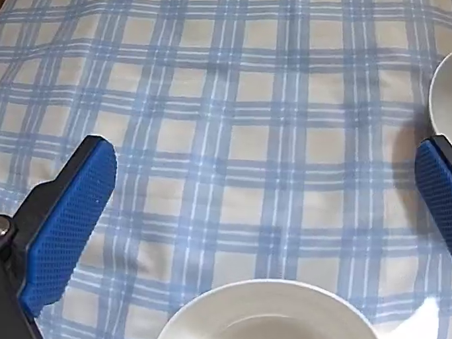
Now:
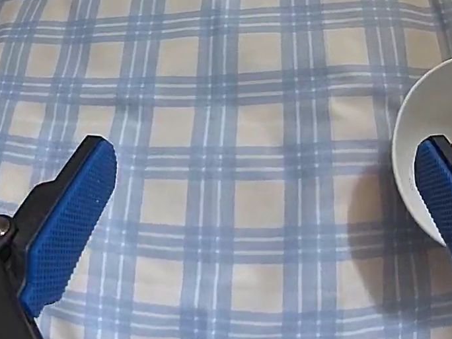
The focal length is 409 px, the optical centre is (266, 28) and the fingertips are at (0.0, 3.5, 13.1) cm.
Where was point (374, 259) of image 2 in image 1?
[411, 190]
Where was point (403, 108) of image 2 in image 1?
[433, 81]
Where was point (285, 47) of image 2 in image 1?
[345, 32]
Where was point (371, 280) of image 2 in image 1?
[409, 206]
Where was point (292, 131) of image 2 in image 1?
[350, 93]
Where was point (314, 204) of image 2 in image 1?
[367, 146]
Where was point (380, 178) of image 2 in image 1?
[416, 130]
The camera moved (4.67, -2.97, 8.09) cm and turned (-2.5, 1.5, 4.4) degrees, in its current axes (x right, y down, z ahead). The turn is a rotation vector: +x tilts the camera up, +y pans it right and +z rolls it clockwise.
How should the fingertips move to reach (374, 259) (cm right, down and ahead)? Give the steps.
Match in image 1: (411, 190)
Lens distortion: too large to triangulate
Estimated depth ~ 19.6 cm
Right of the camera ~ 6.0 cm
Down from the camera ~ 12.9 cm
Offset = (right, down, depth) - fingertips = (6.0, 12.9, 19.6) - (0.0, 3.5, 13.1) = (6.0, 9.4, 6.5) cm
If I closed now, would that point be between the fingertips? no
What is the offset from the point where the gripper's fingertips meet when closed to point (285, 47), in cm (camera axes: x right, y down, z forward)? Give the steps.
Match in image 1: (345, 32)
Lens distortion: small
Without the rotation = (345, 32) rotated by (2.5, -1.5, -4.4) degrees = (333, 9)
Shift in x = 333 - 285 = 48 px
Pixels from centre = 333 - 266 = 67 px
Depth = (focal length * move right - pixels from centre * move ahead) / shift = (409 * 4.67 - 67 * 8.09) / 48 = (1910.03 - 542.03) / 48 = 1368 / 48 = 28.5 cm
Right of the camera = (x - centre x) * depth / focal length = (285 - 266) * 28.5 / 409 = 1.3 cm
Down from the camera = (y - centre y) * depth / focal length = (47 - 28) * 28.5 / 409 = 1.3 cm
Offset = (right, down, depth) - fingertips = (1.3, 1.3, 28.5) - (0.0, 3.5, 13.1) = (1.3, -2.2, 15.4) cm
If I closed now, would that point be between the fingertips? no
